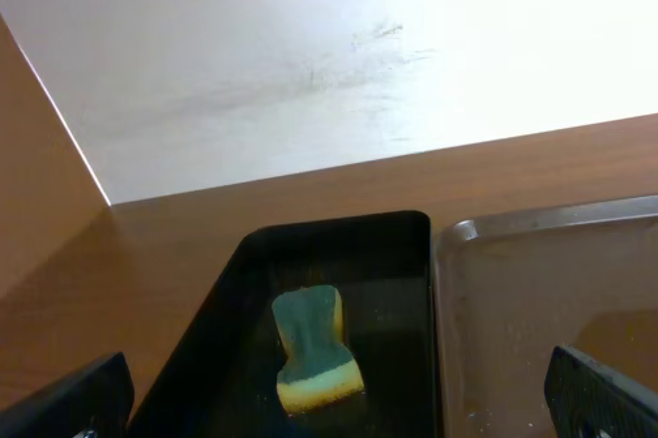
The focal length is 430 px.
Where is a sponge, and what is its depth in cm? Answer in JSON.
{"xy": [319, 377], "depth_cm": 28.9}
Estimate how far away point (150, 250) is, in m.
0.562
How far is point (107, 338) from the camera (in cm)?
42.1
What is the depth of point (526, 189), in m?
0.466
